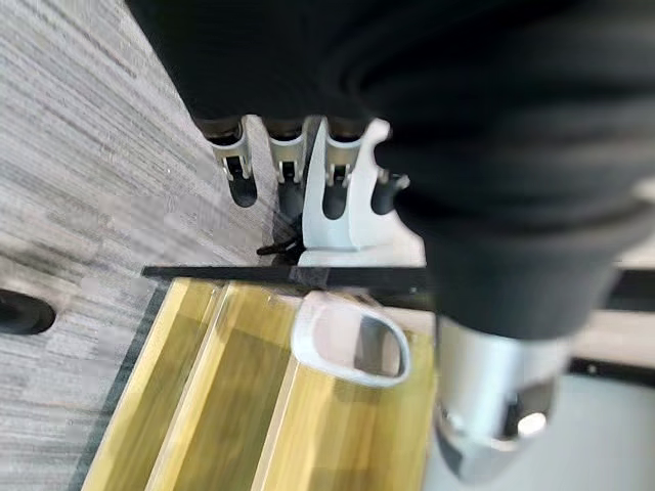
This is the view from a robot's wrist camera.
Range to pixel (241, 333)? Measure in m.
0.430
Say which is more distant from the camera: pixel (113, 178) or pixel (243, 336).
pixel (113, 178)
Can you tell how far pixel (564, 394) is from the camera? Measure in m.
0.406
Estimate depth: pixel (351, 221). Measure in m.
0.644
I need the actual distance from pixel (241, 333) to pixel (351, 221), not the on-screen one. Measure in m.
0.322
